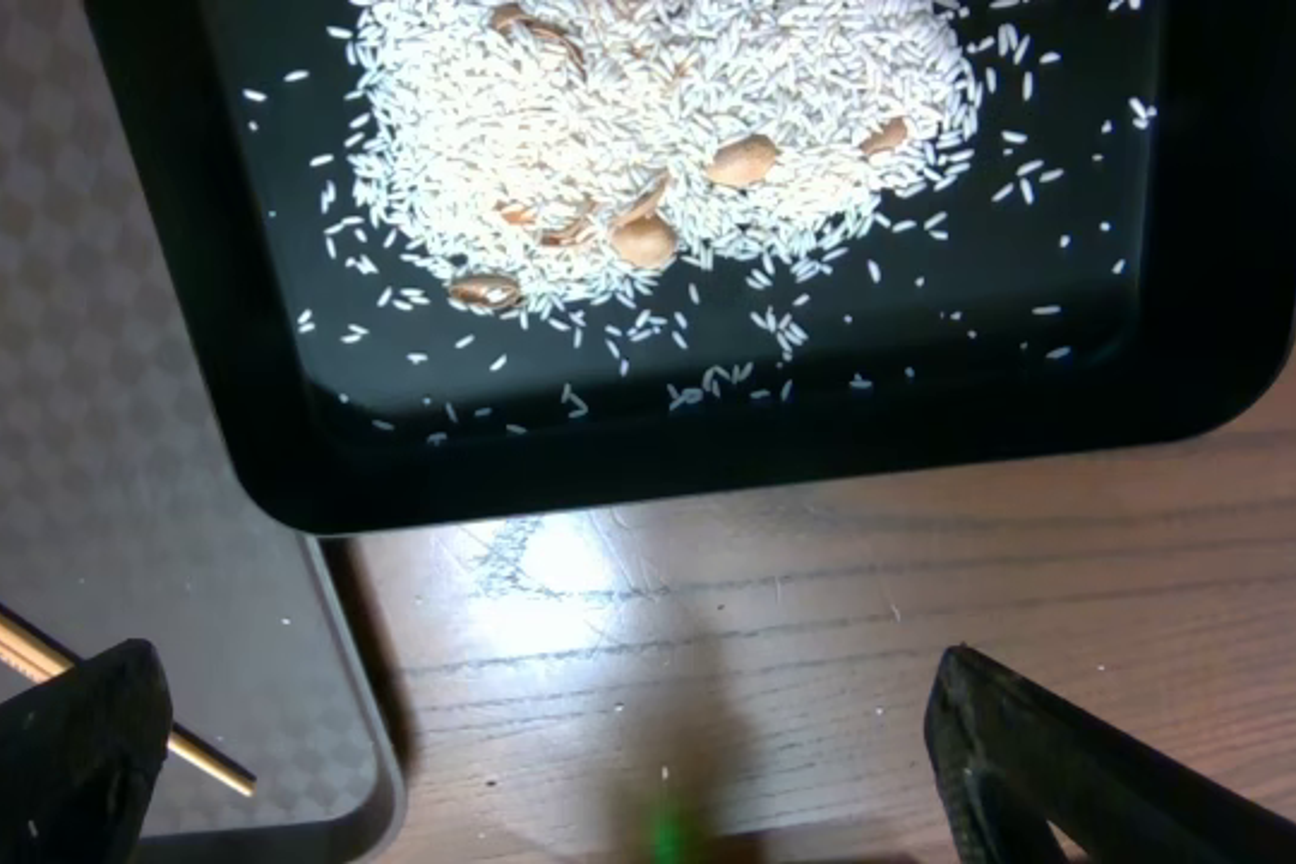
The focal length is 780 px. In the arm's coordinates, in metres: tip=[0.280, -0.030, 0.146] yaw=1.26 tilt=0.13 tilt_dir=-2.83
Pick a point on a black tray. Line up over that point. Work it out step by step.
Black tray: at (1177, 327)
Spot straight below the gripper: (578, 381)
Gap right in the image ~ 0.162 m
Gap up in the image ~ 0.024 m
Image right, in the arm's axes = (cos(yaw), sin(yaw)) = (cos(1.26), sin(1.26)) = (0.306, 0.952)
Image up, in the arm's axes = (-sin(yaw), cos(yaw)) = (-0.952, 0.306)
Move = gap right * image right + gap up * image up = 0.162 * (0.306, 0.952) + 0.024 * (-0.952, 0.306) = (0.027, 0.162) m
New position = tip + move = (0.280, -0.030) + (0.027, 0.162) = (0.307, 0.132) m
Length of the move = sqrt(0.027**2 + 0.162**2) = 0.164 m
Lined up to begin with (within 0.02 m)? 0.164 >= 0.02, so no
